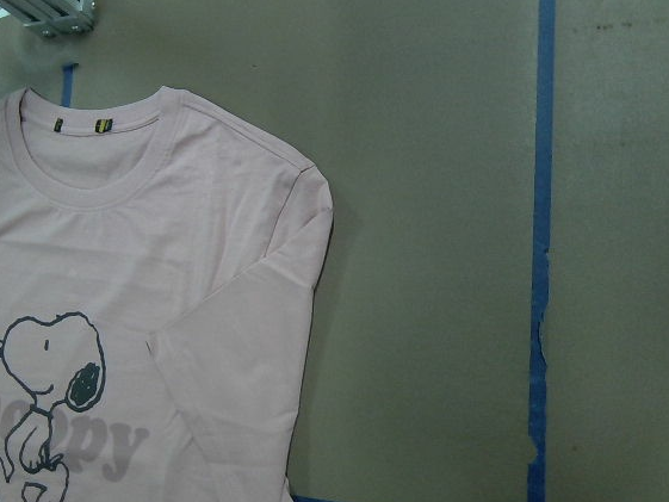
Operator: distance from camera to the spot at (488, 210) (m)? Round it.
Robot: approximately 0.37m
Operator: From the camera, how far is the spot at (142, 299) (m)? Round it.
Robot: approximately 0.43m
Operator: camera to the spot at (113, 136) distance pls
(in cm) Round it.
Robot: approximately 47cm
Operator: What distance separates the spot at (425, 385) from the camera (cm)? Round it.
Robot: approximately 36cm
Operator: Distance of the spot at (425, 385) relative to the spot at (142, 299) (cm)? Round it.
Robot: approximately 23cm
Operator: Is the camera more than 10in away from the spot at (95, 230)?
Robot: yes
